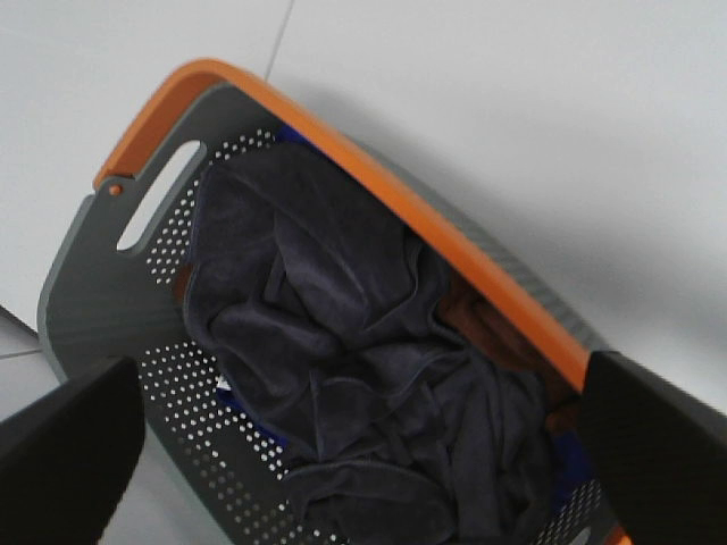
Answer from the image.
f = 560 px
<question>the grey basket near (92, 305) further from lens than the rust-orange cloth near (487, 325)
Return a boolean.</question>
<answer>True</answer>
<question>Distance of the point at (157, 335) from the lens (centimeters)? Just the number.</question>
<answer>48.3</answer>
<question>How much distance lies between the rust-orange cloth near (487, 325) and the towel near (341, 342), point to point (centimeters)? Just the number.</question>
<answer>14.7</answer>
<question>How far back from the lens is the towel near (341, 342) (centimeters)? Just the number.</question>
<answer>46.0</answer>
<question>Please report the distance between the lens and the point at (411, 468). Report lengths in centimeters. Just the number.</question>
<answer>42.4</answer>
